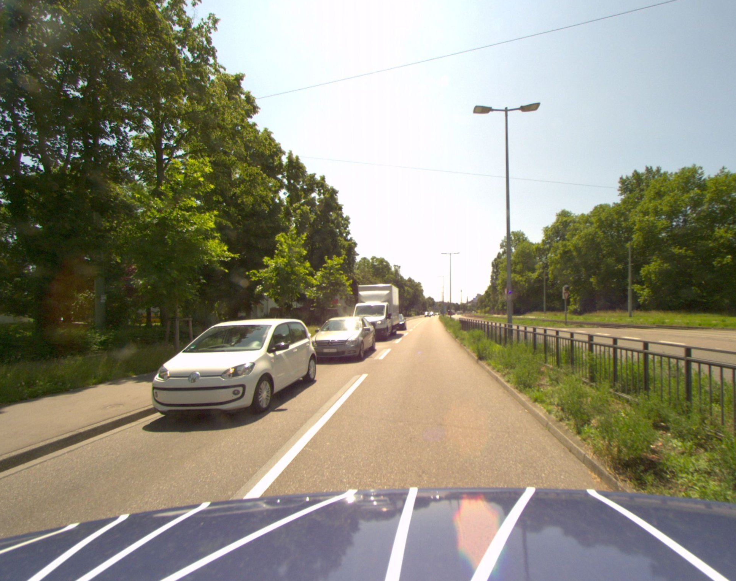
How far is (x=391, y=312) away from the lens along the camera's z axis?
21.4 meters

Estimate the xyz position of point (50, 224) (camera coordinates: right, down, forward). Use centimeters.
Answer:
(-935, -191, 1199)

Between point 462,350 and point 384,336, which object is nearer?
point 462,350

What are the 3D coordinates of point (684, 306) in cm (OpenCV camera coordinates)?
(4690, 224, 4519)

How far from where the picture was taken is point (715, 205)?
4373 cm

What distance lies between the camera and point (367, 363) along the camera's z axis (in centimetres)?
1144

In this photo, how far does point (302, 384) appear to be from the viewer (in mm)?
7546

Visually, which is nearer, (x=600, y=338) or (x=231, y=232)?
(x=600, y=338)

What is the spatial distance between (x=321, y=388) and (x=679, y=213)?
212ft

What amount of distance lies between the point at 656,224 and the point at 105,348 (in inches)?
2595

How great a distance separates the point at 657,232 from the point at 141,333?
64609mm

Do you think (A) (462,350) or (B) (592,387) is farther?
(A) (462,350)

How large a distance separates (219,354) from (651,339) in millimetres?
19516

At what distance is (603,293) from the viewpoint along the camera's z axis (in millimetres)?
57470

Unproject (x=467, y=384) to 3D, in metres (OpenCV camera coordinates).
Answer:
(2.25, 2.10, 7.37)

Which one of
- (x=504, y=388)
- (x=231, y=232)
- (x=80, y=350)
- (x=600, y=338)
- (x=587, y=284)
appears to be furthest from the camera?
(x=587, y=284)

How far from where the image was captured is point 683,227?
154 feet

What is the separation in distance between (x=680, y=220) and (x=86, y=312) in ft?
229

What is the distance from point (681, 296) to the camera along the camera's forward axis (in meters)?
45.5

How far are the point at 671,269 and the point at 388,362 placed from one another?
55084 mm

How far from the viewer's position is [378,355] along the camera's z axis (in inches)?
519

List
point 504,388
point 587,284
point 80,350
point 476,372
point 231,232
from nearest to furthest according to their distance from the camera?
point 504,388 < point 476,372 < point 80,350 < point 231,232 < point 587,284

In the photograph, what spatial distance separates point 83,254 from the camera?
12698mm
